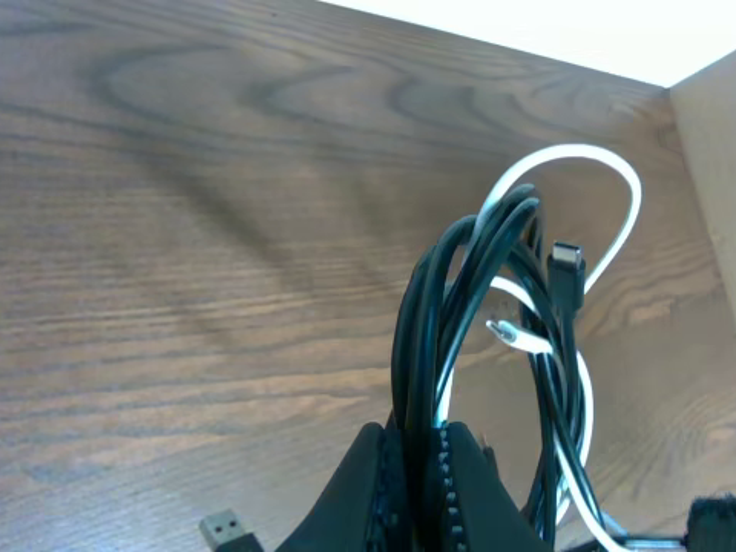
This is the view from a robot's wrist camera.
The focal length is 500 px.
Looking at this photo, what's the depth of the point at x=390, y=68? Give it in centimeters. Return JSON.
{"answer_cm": 47.6}
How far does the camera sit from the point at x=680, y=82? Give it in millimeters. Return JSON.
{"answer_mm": 745}
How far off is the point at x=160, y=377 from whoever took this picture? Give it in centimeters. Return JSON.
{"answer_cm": 32.3}
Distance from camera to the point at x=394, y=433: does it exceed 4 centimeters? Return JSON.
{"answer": true}
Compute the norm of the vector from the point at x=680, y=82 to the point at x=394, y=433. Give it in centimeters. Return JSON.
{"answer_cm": 88.7}
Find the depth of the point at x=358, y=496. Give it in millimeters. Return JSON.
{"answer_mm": 68}
